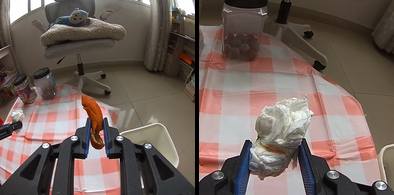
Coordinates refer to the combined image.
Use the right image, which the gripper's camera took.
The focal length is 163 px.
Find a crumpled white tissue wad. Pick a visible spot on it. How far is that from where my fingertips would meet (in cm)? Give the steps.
Where the fingertips would meet: pixel (275, 147), depth ≈ 13.1 cm
Crumpled white tissue wad: pixel (283, 125), depth ≈ 10.2 cm
Ahead = object depth - fingertip depth = 10.2 - 13.1 = -2.9 cm
Right of the fingertips ≈ 0.5 cm
Down from the fingertips ≈ -2.2 cm
Distance = √(ahead² + right² + down²) = √((-2.9)² + 0.5² + (-2.2)²) = 3.7 cm
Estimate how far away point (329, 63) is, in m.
0.880
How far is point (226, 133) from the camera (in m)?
0.272
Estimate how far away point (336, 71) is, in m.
0.858
